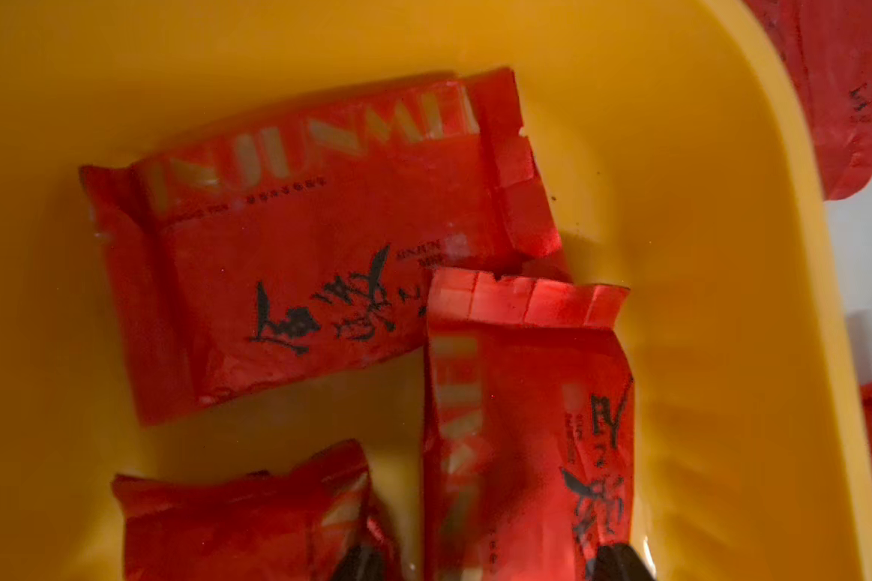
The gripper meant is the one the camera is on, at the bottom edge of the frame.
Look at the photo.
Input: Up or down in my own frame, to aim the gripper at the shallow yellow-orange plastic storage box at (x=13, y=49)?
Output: up
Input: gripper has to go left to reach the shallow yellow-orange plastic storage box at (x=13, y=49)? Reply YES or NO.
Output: YES
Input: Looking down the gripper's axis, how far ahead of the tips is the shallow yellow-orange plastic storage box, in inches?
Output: about 0.9 inches
